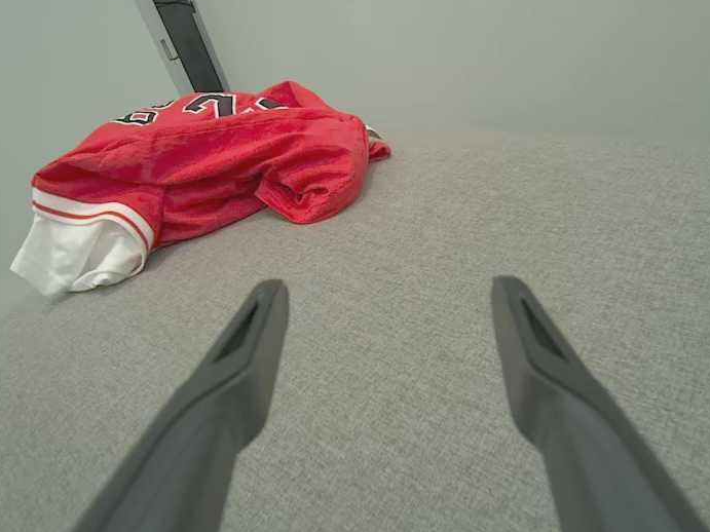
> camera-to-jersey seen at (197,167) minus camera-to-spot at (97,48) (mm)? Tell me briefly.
-400 mm, approximately.
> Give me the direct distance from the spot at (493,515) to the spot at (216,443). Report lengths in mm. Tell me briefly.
Just about 135 mm.
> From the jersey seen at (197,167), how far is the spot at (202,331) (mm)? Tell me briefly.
About 142 mm, straight-line.
